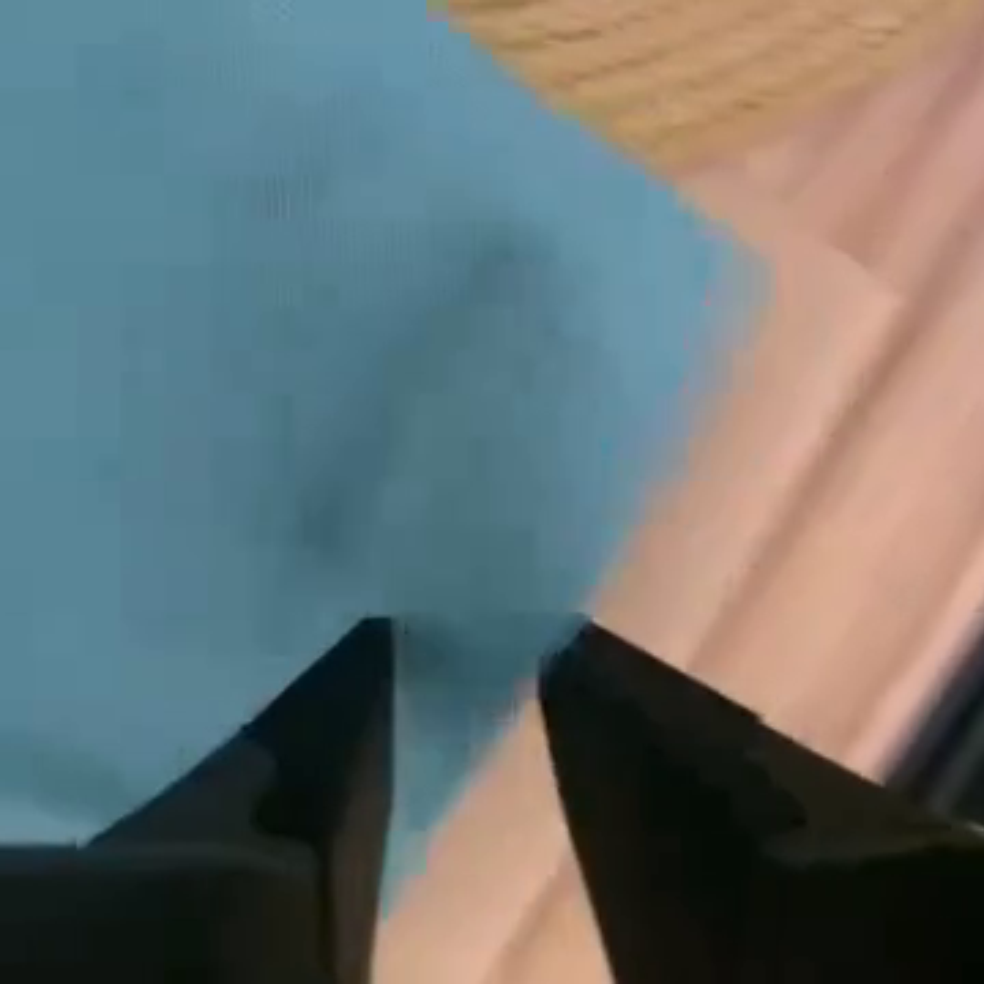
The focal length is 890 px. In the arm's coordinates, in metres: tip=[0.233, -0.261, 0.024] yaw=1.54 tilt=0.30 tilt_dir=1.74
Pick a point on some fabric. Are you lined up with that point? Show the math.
Fabric: at (105, 340)
Spot straight below the gripper: (417, 591)
Offset right in the picture ~ -0.040 m
Offset up in the picture ~ 0.038 m
Picture right, in the arm's axes = (cos(yaw), sin(yaw)) = (cos(1.54), sin(1.54)) = (0.031, 1.000)
Picture up, in the arm's axes = (-sin(yaw), cos(yaw)) = (-1.000, 0.031)
Move = offset right * picture right + offset up * picture up = -0.040 * (0.031, 1.000) + 0.038 * (-1.000, 0.031) = (-0.039, -0.039) m
New position = tip + move = (0.233, -0.261) + (-0.039, -0.039) = (0.194, -0.300) m
Length of the move = sqrt((-0.039)**2 + (-0.039)**2) = 0.055 m
Lined up (within 0.02 m)? 0.055 >= 0.02, so no
